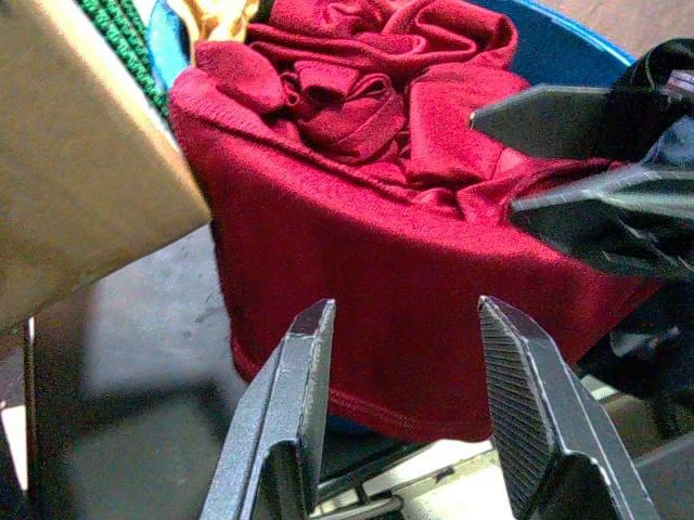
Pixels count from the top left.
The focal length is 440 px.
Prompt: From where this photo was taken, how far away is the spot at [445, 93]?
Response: 25.6 cm.

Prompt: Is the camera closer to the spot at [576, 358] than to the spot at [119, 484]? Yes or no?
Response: Yes.

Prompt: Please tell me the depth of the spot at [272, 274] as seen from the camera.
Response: 18.6 cm.

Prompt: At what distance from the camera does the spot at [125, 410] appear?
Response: 33.6 cm.

